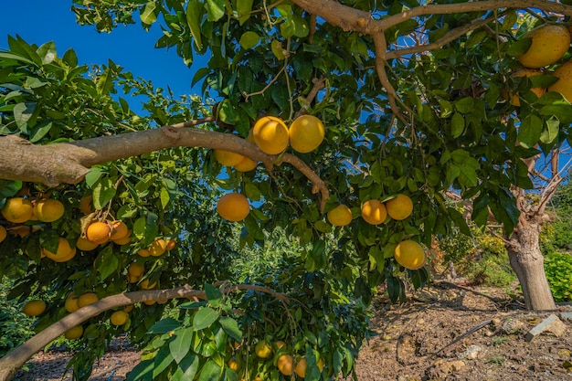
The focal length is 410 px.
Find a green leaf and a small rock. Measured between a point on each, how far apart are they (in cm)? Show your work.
Green leaf: at (181, 343), depth ≈ 97.2 cm
Small rock: at (547, 328), depth ≈ 276.6 cm
Gap across the image ≈ 210.4 cm
Depth gap = 276.6 − 97.2 = 179.4 cm
Distance = √(gap across the image² + depth gap²) = √(210.4² + 179.4²) = 276.5 cm
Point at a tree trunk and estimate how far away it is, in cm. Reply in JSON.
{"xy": [530, 266], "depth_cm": 376.3}
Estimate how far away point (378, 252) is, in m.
1.319
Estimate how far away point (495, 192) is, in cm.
116.9
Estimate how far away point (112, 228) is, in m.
1.384
